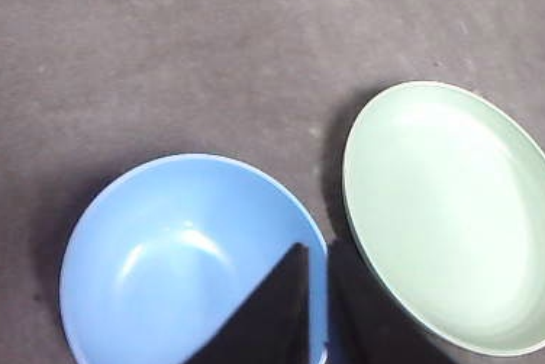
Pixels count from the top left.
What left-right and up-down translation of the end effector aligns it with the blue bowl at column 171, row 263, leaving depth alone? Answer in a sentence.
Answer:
The alignment correction needed for the blue bowl at column 171, row 263 in the gripper frame is 8.3 centimetres to the left and 13.9 centimetres down.
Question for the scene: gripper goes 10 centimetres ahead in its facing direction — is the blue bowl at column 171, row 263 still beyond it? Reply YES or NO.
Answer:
YES.
